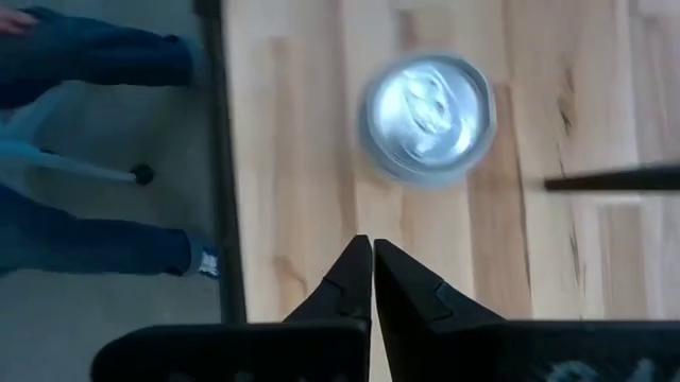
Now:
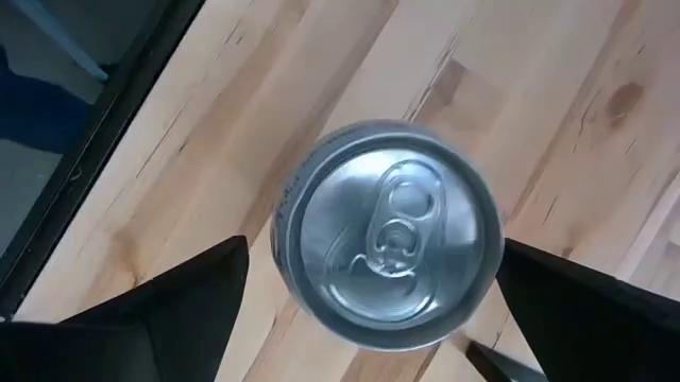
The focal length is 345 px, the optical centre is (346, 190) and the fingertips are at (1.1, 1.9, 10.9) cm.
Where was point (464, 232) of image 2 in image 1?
[461, 85]
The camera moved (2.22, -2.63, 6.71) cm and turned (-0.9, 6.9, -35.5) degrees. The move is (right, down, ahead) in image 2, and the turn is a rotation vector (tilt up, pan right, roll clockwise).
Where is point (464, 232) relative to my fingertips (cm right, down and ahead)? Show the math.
In image 1: (461, 85)
Lens distortion: small
Without the rotation = (461, 85) rotated by (0.9, -6.9, 35.5) degrees = (458, 155)
Parallax in y = 155 - 232 = -77 px
Pixels from centre = 155 - 190 = -35 px
Depth = (focal length · move down - pixels from centre · move ahead) / parallax = (345 · (-2.63) - (-35) · 6.71) / (-77) = (-907.35 - (-234.85)) / (-77) = -672.5 / (-77) = 8.7 cm
Right of the camera = (x - centre x) · depth / focal length = (464 - 346) · 8.7 / 345 = 3.0 cm
Down from the camera = (y - centre y) · depth / focal length = (232 - 190) · 8.7 / 345 = 1.1 cm
Offset = (right, down, depth) - fingertips = (3.0, 1.1, 8.7) - (1.1, 1.9, 10.9) = (1.9, -0.8, -2.2) cm
Would closing now pinch that exact spot? maybe
